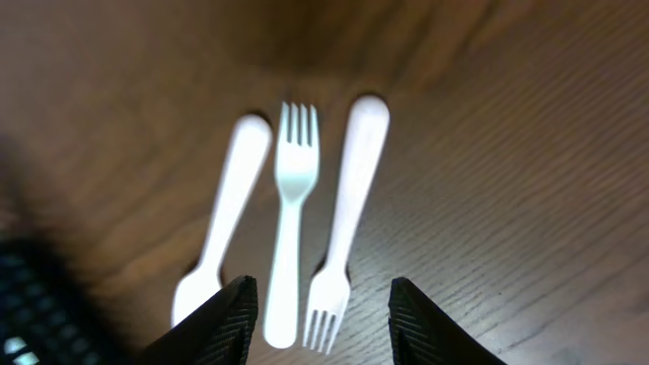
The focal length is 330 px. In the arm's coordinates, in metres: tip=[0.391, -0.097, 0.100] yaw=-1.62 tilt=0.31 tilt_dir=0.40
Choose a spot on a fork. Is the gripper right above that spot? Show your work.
Fork: pixel (330, 290)
Spot straight below the gripper: (347, 211)
Offset right in the picture ≈ -0.010 m
Offset up in the picture ≈ -0.054 m
Picture right, in the arm's axes = (cos(yaw), sin(yaw)) = (cos(-1.62), sin(-1.62)) = (-0.049, -0.999)
Picture up, in the arm's axes = (-sin(yaw), cos(yaw)) = (0.999, -0.049)
Move = offset right × picture right + offset up × picture up = -0.010 × (-0.049, -0.999) + (-0.054) × (0.999, -0.049) = (-0.053, 0.013) m
Goal = tip + move = (0.391, -0.097) + (-0.053, 0.013) = (0.338, -0.084) m
Length of the move = √((-0.053)² + 0.013²) = 0.055 m
Lined up (within 0.02 m)? 0.055 ≥ 0.02, so no
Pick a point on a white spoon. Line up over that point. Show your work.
White spoon: pixel (199, 285)
Spot straight below the gripper: (347, 211)
Offset right in the picture ≈ -0.101 m
Offset up in the picture ≈ -0.057 m
Picture right, in the arm's axes = (cos(yaw), sin(yaw)) = (cos(-1.62), sin(-1.62)) = (-0.049, -0.999)
Picture up, in the arm's axes = (-sin(yaw), cos(yaw)) = (0.999, -0.049)
Move = offset right × picture right + offset up × picture up = -0.101 × (-0.049, -0.999) + (-0.057) × (0.999, -0.049) = (-0.052, 0.104) m
Goal = tip + move = (0.391, -0.097) + (-0.052, 0.104) = (0.339, 0.007) m
Length of the move = √((-0.052)² + 0.104²) = 0.116 m
Lined up already (within 0.02 m)? 0.116 ≥ 0.02, so no
